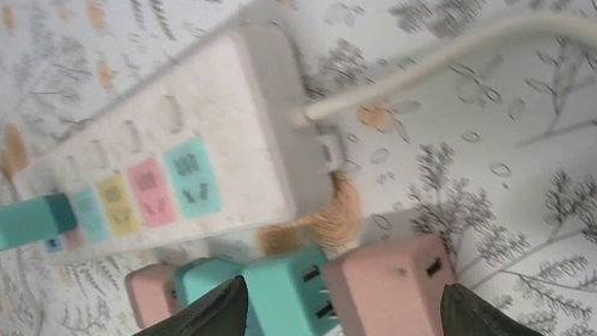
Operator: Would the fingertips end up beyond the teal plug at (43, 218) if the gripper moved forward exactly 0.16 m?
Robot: yes
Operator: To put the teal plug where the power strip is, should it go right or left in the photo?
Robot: right
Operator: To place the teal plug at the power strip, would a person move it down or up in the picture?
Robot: up
